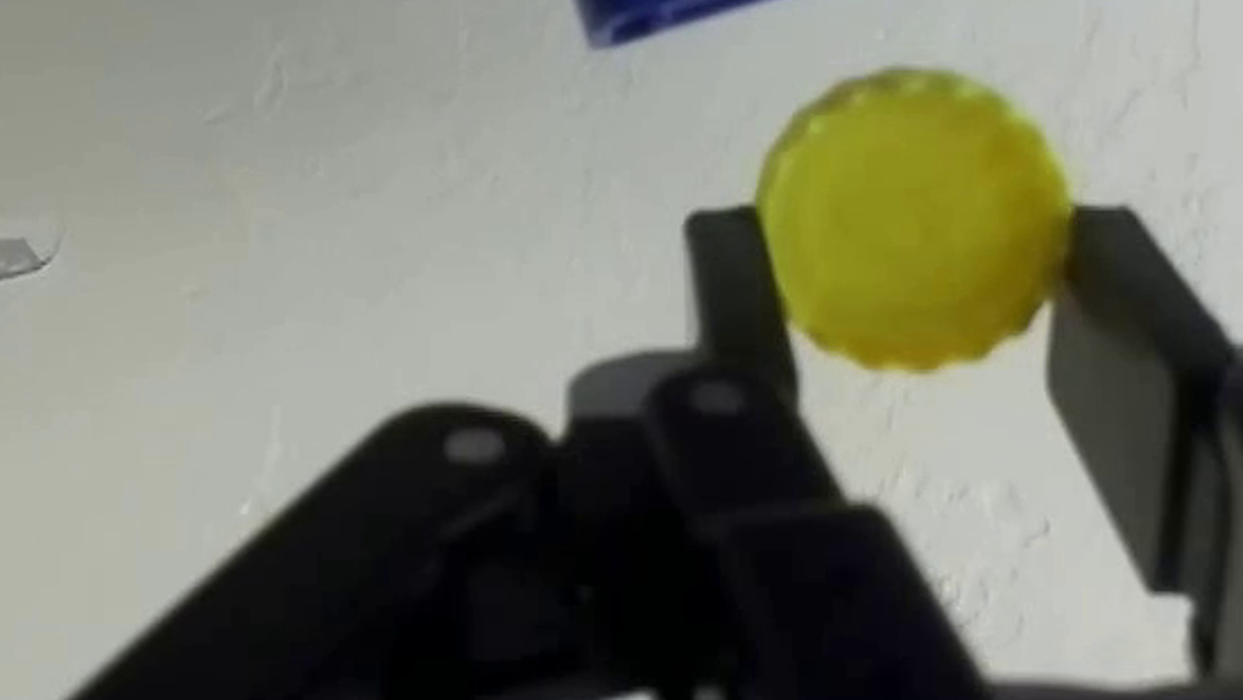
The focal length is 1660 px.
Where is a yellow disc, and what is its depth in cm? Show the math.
Position in the image: (918, 207)
Edges: (877, 73), (956, 359)
Size in pixels = √((956 - 877)² + (359 - 73)²) = 297 px
Real size ≈ 2.9 cm
Depth = focal length · real size / size in pixels = 1660 · 2.9 / 297 = 16.2 cm
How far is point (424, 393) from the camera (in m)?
0.357
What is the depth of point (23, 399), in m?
0.341
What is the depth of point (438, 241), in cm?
36.2
